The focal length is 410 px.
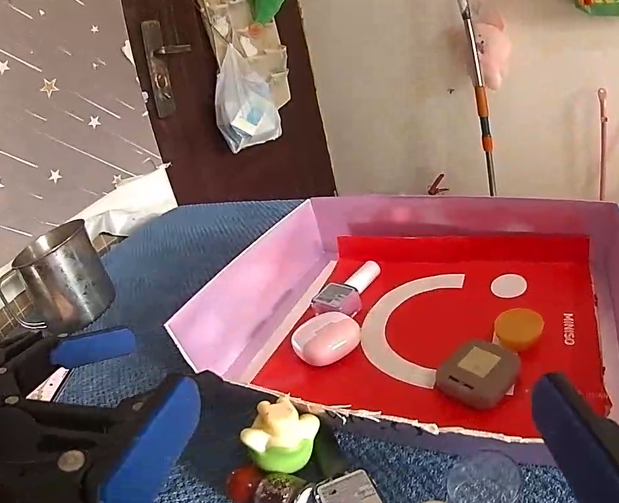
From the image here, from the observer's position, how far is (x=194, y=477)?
0.790ft

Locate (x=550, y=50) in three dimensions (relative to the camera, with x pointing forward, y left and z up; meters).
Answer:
(1.007, -0.746, 0.659)

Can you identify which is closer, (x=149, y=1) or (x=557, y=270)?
(x=557, y=270)

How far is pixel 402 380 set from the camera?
0.27 metres

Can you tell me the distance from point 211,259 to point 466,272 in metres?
0.33

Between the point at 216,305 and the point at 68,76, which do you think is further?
the point at 68,76

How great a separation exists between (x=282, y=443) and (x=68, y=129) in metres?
0.76

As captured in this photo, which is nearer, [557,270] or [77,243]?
[557,270]

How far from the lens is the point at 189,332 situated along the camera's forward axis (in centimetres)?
30.5

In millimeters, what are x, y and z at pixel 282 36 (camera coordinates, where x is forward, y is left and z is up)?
(1320, 117, 778)

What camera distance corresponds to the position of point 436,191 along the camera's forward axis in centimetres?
147.4

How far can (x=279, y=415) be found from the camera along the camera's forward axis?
0.22 m

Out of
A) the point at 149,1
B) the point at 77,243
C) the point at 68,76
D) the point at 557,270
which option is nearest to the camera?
the point at 557,270

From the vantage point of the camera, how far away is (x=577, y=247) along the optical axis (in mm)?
309

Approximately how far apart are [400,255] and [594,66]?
1.14 m

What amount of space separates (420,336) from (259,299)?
15.2 cm

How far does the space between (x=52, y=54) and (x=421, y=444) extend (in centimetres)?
87.4

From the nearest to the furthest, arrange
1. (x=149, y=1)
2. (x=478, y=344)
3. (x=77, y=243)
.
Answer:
(x=478, y=344)
(x=77, y=243)
(x=149, y=1)

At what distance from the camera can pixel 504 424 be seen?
0.698 ft

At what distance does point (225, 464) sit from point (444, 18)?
4.539 feet

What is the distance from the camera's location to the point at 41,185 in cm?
65.1

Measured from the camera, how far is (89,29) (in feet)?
2.20

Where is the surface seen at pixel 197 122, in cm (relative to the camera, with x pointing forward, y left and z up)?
(105.1, 31.6, 35.5)
